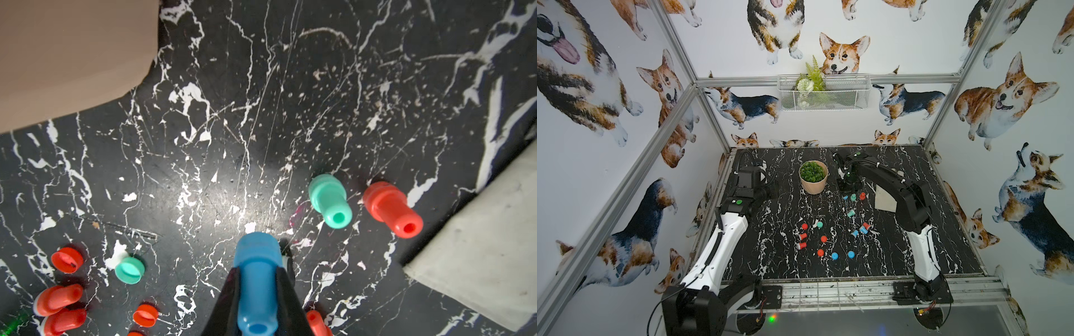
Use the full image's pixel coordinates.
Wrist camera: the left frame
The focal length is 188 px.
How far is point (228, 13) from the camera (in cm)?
11.8
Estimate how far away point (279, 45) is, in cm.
12.2
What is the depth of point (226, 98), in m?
0.135
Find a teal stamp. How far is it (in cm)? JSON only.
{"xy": [329, 200], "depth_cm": 12.5}
